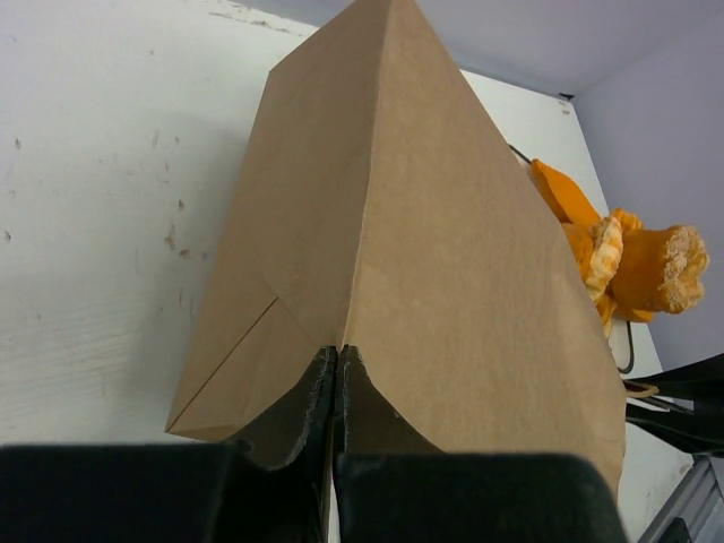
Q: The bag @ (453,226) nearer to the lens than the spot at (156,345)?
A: Yes
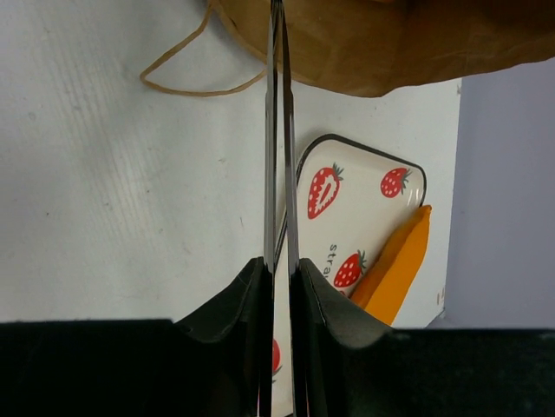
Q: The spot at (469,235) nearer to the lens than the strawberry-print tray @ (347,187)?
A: No
